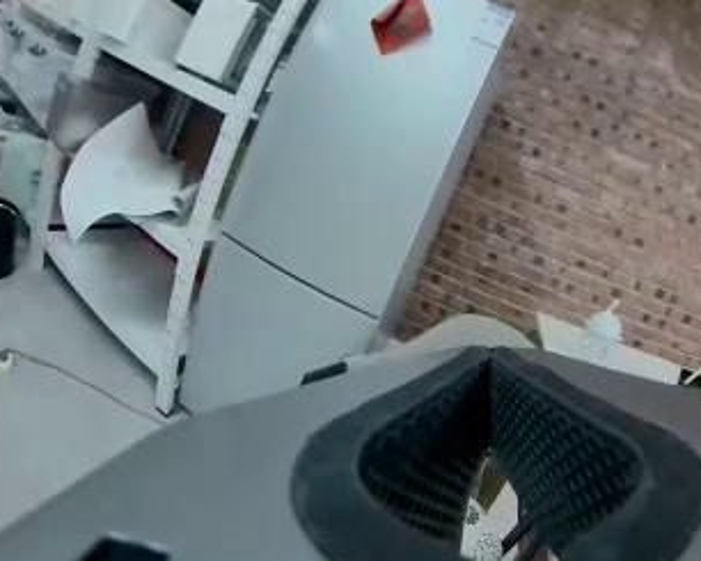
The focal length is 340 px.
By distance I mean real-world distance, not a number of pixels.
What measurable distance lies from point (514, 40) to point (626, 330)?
4.460 feet

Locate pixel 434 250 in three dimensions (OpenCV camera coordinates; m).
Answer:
(0.334, -0.115, 1.411)

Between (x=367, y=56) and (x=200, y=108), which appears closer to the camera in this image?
(x=367, y=56)

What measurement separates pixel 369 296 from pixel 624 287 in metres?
1.059

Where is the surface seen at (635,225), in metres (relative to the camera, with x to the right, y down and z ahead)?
(1.112, -0.162, 1.062)

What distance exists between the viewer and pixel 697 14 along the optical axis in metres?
0.692

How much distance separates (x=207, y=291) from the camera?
108.5cm

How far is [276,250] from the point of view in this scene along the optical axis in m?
0.963

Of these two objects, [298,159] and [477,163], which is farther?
[477,163]

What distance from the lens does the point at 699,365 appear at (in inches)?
41.91

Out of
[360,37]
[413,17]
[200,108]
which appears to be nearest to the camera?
[413,17]

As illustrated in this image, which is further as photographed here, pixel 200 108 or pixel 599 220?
pixel 200 108

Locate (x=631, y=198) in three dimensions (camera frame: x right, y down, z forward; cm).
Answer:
(109.0, -27.8, 104.5)

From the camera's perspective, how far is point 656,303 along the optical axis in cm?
109.4

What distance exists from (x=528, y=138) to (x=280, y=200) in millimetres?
963

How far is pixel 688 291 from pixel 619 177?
1.985ft

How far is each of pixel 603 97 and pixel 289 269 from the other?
1328 millimetres

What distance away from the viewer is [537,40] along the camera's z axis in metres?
1.048

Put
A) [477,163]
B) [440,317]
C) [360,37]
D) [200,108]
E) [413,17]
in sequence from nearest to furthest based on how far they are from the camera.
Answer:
[413,17] < [360,37] < [477,163] < [440,317] < [200,108]

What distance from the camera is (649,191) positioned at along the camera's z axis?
1.005 metres

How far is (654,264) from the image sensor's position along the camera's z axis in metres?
1.065

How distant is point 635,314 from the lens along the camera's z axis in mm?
1141

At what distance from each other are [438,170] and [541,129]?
734mm
